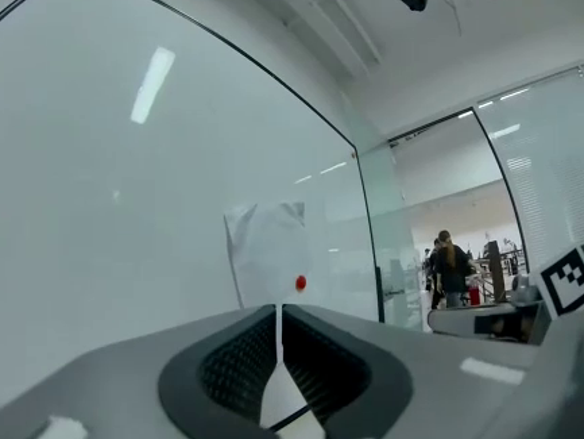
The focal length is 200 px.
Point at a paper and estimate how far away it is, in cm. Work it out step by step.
Position in the image: (266, 250)
Opposite edges: (262, 203), (276, 304)
Apparent span = sqrt((276 - 262)^2 + (304 - 203)^2) = 102 px
Actual span ≈ 19.8 cm
Depth = focal length * actual span / apparent span = 200 * 19.8 / 102 = 38.8 cm
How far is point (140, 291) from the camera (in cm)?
21.1
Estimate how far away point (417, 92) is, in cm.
169.9
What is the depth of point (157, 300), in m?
0.222
